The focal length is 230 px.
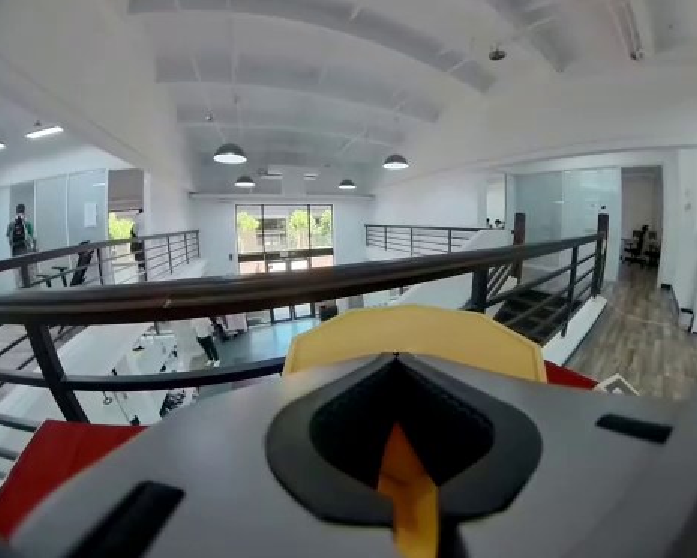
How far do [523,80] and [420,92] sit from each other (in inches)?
74.99

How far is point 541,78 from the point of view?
1.961m

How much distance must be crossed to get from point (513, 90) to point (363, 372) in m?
4.844

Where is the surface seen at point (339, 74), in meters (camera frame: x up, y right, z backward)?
(3.170, -0.283, -2.742)

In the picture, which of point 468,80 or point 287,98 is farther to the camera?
point 287,98

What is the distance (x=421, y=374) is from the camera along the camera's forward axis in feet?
0.309

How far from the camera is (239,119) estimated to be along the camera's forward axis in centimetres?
348.8

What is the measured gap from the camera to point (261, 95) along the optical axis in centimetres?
303.0

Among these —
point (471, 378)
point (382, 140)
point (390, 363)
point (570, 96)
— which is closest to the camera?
point (471, 378)

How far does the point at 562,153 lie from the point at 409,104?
2942 millimetres

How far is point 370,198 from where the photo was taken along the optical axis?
645.5cm

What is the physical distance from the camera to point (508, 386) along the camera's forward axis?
0.221 feet

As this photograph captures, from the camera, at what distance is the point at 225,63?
221.0cm

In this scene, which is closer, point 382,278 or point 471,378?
point 471,378

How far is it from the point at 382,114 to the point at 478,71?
203.6cm

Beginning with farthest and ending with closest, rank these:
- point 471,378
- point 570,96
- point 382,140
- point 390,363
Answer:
point 382,140, point 570,96, point 390,363, point 471,378

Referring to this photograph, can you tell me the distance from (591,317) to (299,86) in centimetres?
513.6

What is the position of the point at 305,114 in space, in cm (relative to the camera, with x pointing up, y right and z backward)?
(313.6, -96.8, -376.5)

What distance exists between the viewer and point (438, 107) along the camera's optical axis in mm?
3519

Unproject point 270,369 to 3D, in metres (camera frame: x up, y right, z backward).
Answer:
(-0.228, -0.198, -0.564)

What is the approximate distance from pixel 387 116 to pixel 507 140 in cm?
243.5

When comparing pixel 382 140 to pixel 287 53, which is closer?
pixel 287 53

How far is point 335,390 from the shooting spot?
0.085 meters
